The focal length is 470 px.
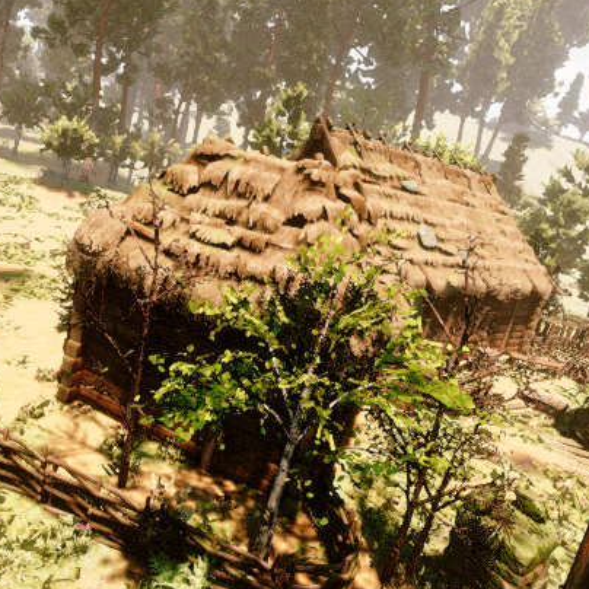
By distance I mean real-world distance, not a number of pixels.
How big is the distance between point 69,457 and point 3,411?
228 cm

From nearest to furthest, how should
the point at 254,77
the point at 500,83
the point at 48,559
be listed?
the point at 48,559 → the point at 254,77 → the point at 500,83

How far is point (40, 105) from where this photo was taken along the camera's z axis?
43.2 metres

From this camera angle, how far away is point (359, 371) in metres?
7.58

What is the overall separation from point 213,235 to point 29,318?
8.93 m

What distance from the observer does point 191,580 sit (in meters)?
6.86

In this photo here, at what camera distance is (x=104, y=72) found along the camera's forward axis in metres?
39.4

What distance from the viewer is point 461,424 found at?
14.6 meters

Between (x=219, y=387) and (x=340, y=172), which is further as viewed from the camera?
(x=340, y=172)

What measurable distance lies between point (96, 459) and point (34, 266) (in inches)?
505

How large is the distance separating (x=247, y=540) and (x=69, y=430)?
173 inches

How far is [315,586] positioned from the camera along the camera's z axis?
6.90 metres

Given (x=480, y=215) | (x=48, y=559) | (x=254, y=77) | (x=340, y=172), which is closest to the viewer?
(x=48, y=559)

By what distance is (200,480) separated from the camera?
375 inches

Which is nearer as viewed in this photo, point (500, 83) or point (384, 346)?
point (384, 346)

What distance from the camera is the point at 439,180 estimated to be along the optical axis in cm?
2078

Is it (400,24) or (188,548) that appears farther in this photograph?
(400,24)

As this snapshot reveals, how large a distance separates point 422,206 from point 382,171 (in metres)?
2.13

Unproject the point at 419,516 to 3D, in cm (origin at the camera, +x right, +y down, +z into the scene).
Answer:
(240, 435, 1033)

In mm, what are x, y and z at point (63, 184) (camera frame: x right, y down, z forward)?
(-17535, -8390, 32739)

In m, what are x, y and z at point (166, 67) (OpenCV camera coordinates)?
(-14.90, -26.61, 50.44)

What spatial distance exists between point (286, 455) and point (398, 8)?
56.5 m

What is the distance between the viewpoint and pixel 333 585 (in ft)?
23.6
